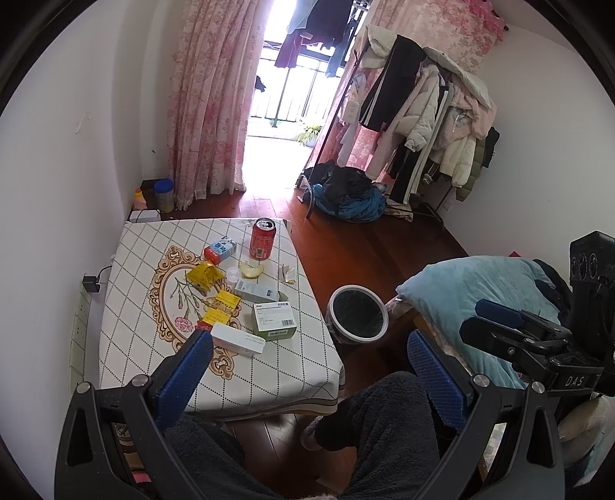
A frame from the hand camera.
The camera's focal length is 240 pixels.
Between the spot at (x=164, y=124) and the spot at (x=127, y=214), what's the distance? I need it in meters. Return JSON.
Answer: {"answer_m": 0.631}
Work out how far the spot at (x=378, y=73) is from the camera's viewpoint. I need it in meters. Return JSON.
Answer: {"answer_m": 1.107}
quick check: the spot at (x=127, y=214) or the spot at (x=299, y=219) closer to cam? Return JSON.
Answer: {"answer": "spot at (x=127, y=214)"}
If you stretched a string from the spot at (x=472, y=89) straight to the spot at (x=299, y=219), how long would it be? I need it in meters. Return JSON.
Answer: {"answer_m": 1.631}
